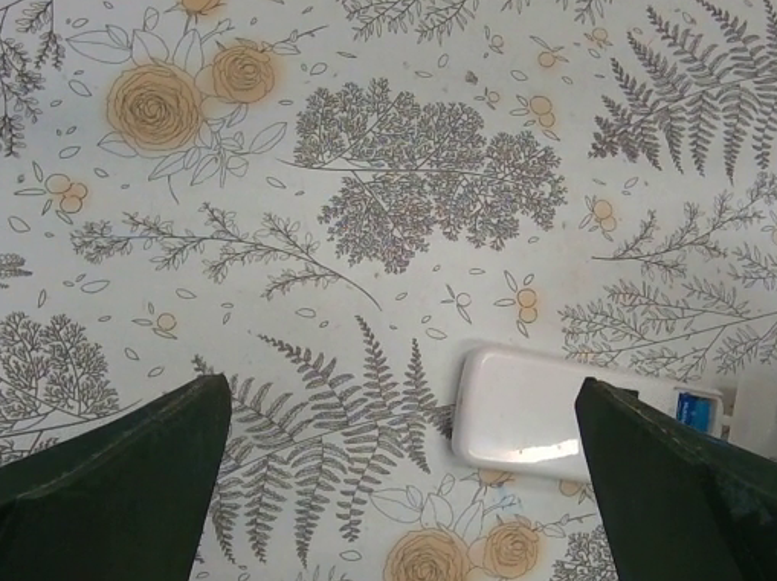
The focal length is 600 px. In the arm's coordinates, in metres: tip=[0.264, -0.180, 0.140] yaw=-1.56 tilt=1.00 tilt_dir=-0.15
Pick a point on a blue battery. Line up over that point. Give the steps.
Blue battery: pixel (693, 410)
Where the gripper would land: (339, 387)
Gap right in the image ≈ 0.169 m
Gap up in the image ≈ -0.010 m
Image right, in the arm's axes = (cos(yaw), sin(yaw)) = (cos(-1.56), sin(-1.56)) = (0.011, -1.000)
Image up, in the arm's axes = (-sin(yaw), cos(yaw)) = (1.000, 0.011)
Move = gap right · image right + gap up · image up = 0.169 · (0.011, -1.000) + (-0.010) · (1.000, 0.011) = (-0.008, -0.169) m
Goal = tip + move = (0.264, -0.180) + (-0.008, -0.169) = (0.256, -0.349) m
Distance to move = √((-0.008)² + (-0.169)²) = 0.169 m
Lined up to begin with (within 0.02 m)? 0.169 ≥ 0.02, so no
